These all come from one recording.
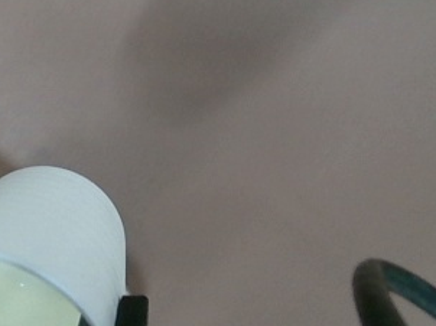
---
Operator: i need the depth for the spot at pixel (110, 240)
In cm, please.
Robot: Close to 17.4 cm.
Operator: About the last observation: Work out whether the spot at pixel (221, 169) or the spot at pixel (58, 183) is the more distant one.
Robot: The spot at pixel (221, 169), I'd say.
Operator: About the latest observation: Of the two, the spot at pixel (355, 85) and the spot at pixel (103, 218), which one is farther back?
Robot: The spot at pixel (355, 85) is further away.
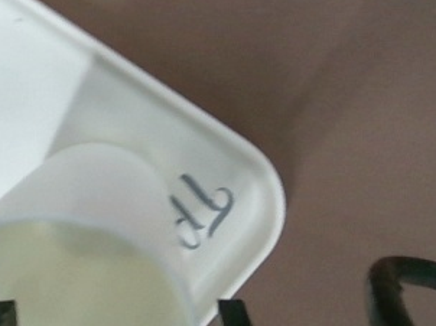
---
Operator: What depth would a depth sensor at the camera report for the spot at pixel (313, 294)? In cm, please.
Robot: Somewhere near 24.2 cm.
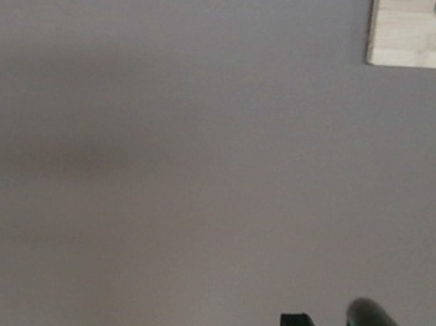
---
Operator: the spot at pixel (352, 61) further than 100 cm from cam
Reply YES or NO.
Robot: NO
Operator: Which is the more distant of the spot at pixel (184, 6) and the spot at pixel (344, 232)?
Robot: The spot at pixel (344, 232) is deeper.
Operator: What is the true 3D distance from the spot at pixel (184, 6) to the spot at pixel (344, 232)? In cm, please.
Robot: Just about 30.3 cm.
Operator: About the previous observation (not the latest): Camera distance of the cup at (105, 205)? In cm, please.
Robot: Estimated at 14.8 cm.
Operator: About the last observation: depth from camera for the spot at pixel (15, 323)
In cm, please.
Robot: The camera is 65.5 cm from the spot at pixel (15, 323).
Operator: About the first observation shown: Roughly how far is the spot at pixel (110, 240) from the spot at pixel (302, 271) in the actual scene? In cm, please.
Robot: 17.6 cm
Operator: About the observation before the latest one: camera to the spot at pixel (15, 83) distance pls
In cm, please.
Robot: About 19.8 cm.
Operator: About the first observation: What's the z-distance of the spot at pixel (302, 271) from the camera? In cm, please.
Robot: 32.7 cm from the camera.
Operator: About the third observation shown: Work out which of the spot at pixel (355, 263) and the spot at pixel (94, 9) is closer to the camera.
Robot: The spot at pixel (94, 9) is closest.
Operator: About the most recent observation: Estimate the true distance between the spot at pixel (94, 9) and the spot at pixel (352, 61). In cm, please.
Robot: The distance is about 26.9 cm.
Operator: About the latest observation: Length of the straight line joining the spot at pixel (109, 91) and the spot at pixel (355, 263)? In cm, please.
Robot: Straight line: 33.4 cm.
